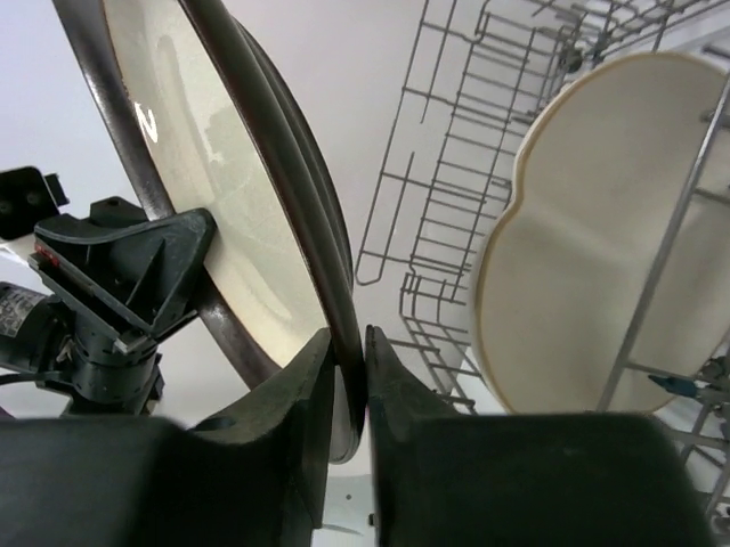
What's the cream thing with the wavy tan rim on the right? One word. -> Plate
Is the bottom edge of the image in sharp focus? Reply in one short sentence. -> No, the dark gripper parts along the bottom look blurry.
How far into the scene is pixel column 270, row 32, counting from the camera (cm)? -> 64.7
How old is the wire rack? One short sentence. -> I can't tell its age from a photo.
